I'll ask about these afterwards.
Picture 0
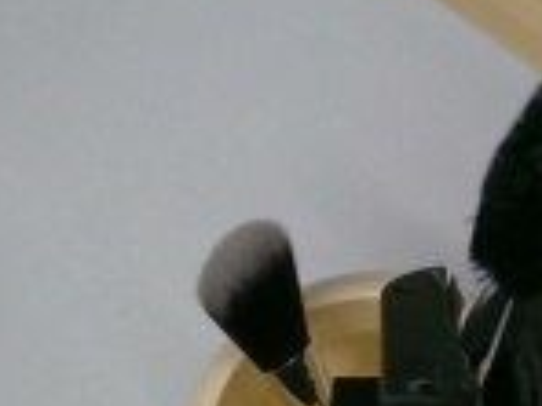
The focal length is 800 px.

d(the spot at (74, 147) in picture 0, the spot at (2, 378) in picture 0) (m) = 0.112
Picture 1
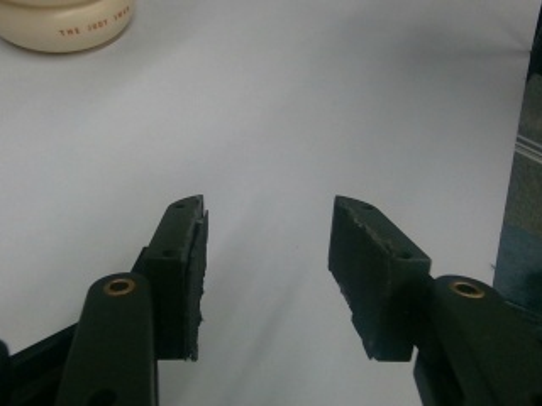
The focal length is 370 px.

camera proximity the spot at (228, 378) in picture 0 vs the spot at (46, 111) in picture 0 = spot at (228, 378) in picture 0
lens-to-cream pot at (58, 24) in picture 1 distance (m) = 0.210
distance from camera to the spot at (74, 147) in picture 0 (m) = 0.389
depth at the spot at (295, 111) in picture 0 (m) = 0.366
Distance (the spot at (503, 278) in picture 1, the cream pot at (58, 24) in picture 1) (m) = 0.374
